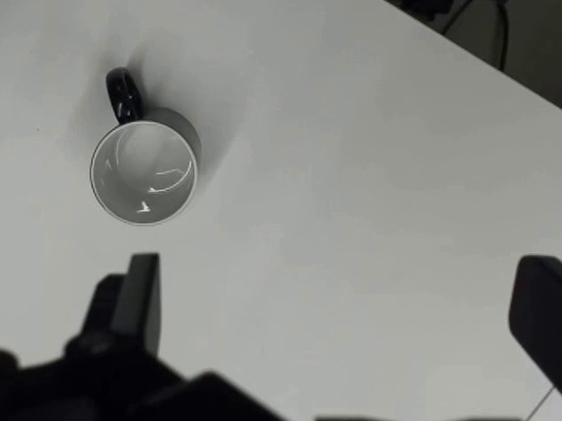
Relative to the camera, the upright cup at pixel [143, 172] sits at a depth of 21.7 inches.
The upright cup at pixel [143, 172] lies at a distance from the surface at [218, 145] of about 2.8 inches.
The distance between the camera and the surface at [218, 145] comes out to 22.8 inches.
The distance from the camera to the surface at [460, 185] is 23.8 inches.
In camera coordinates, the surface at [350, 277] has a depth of 24.4 inches.
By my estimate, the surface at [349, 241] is 24.0 inches from the camera.
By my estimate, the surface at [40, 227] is 23.0 inches from the camera.
